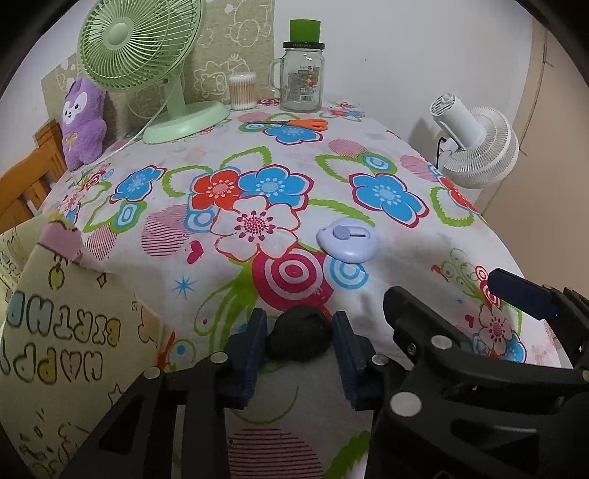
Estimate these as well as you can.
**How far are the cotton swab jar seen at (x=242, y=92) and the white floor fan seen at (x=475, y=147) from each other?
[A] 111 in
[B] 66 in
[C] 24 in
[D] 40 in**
[C] 24 in

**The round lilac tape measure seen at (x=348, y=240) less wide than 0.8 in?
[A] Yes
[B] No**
[B] No

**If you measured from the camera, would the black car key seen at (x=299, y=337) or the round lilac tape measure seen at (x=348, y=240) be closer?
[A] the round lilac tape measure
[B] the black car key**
[B] the black car key

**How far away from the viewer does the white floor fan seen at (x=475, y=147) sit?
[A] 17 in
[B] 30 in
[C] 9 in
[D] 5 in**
[A] 17 in

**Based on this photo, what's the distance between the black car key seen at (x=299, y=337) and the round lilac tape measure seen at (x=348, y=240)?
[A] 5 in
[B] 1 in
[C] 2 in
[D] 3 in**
[D] 3 in

